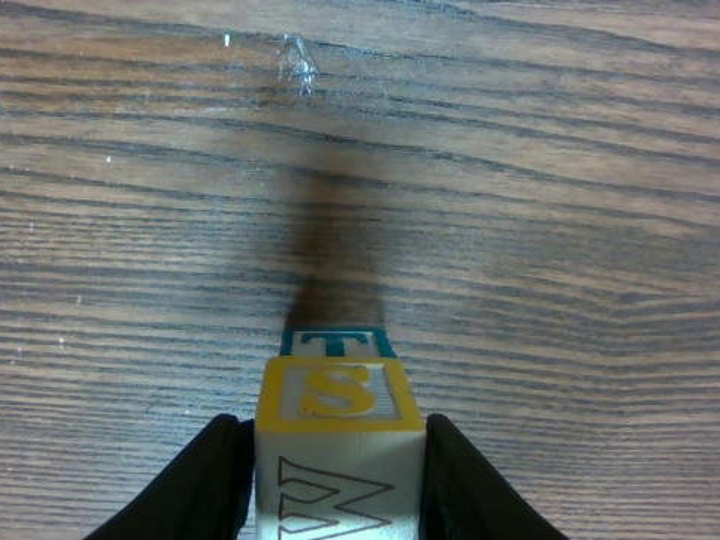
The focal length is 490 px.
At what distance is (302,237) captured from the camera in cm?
13.4

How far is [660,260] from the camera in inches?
5.69

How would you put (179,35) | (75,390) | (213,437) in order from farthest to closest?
1. (75,390)
2. (179,35)
3. (213,437)

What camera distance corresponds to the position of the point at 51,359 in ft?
0.445

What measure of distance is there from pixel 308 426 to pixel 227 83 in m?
0.088

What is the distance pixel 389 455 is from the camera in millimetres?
83

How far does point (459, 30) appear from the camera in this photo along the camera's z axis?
125 mm

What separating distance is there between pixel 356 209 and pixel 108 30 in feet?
0.254

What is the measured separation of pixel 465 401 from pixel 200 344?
0.081 metres

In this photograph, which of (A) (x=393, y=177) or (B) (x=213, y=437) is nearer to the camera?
(B) (x=213, y=437)

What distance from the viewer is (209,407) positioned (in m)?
0.144

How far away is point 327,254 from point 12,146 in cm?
8.9

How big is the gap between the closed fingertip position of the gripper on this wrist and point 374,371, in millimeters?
18

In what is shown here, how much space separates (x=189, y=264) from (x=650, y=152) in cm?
12.9

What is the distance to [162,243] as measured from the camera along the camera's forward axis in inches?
5.14

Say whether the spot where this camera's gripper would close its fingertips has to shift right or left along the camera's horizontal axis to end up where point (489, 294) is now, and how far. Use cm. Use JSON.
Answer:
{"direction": "right", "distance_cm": 4.6}

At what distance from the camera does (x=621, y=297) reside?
14.6cm

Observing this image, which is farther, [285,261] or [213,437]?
[285,261]

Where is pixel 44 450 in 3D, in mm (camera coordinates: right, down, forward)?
(-98, 56, 143)

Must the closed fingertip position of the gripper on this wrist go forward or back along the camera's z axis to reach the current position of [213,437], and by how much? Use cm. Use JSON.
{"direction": "back", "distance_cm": 1.7}

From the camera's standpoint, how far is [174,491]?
61 millimetres

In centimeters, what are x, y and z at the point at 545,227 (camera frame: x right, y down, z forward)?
(5.1, -1.2, 13.9)

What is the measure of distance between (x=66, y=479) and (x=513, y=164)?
16.4 cm

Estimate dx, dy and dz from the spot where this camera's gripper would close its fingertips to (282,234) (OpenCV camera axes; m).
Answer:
(-0.012, -0.044, 0.038)

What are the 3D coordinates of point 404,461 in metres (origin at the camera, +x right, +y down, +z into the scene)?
(0.007, 0.033, 0.084)

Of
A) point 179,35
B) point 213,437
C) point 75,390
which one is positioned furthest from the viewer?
point 75,390

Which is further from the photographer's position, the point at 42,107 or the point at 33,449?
the point at 33,449
